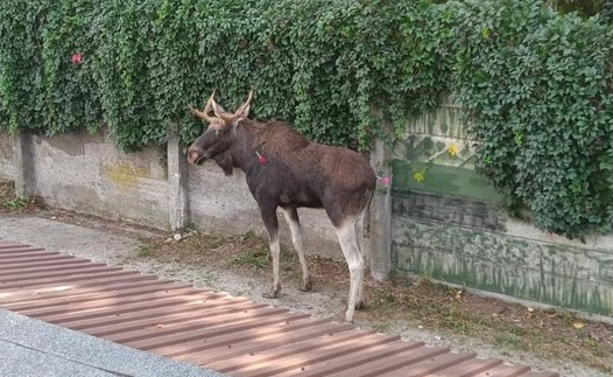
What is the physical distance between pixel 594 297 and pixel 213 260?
494 cm

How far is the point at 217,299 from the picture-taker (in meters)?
7.30

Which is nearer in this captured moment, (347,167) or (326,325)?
(326,325)

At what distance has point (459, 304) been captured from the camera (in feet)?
31.6

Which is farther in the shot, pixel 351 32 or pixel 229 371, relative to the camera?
pixel 351 32

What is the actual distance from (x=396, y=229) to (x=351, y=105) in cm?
151

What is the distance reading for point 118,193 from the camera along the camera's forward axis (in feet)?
44.9

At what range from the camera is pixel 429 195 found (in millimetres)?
10040

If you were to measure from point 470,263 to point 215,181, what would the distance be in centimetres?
411

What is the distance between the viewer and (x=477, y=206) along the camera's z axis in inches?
380

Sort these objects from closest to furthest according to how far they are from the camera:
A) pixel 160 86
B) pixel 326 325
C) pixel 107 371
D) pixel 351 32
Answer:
pixel 107 371
pixel 326 325
pixel 351 32
pixel 160 86

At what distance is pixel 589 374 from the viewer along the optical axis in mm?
7798

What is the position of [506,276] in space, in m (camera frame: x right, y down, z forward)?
(2.11, 0.92, 9.49)

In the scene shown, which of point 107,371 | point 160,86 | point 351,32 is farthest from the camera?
point 160,86

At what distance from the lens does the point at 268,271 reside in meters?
11.1

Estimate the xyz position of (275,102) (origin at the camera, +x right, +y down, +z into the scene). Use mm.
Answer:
(-378, -1055, 11033)

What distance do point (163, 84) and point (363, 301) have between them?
4.51m

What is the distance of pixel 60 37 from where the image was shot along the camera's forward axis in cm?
1338

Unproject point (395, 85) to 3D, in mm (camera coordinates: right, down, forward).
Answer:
(981, -1128, 9908)

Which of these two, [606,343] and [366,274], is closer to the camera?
[606,343]

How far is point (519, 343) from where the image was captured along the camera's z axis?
8544 millimetres

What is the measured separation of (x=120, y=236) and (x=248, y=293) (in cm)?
347

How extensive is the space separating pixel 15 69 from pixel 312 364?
413 inches
